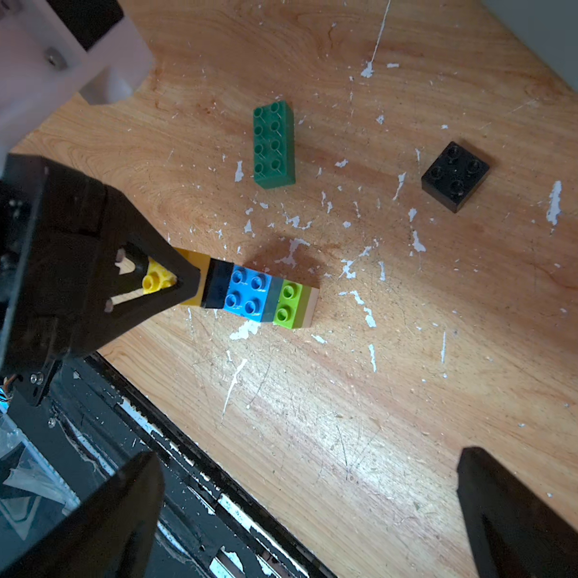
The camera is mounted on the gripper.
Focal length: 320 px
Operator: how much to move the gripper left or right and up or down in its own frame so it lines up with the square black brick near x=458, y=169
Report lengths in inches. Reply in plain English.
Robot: The sideways and vertical offset from the gripper's axis to the square black brick near x=458, y=169 is 4.0 inches right and 2.1 inches up.
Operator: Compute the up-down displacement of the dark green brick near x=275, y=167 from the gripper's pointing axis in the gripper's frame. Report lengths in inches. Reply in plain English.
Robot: In the tool frame, the up-or-down offset from the tool line to the dark green brick near x=275, y=167 is 1.8 inches up.
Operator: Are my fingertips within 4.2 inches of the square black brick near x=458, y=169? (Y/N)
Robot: N
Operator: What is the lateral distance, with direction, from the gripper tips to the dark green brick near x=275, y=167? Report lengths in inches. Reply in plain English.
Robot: Seen from the wrist camera, the dark green brick near x=275, y=167 is offset from the fingertips by 1.2 inches left.
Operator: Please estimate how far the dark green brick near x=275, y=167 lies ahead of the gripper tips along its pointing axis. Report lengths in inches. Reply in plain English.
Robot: For the fingertips to be even with the dark green brick near x=275, y=167, the arm must advance 8.8 inches.
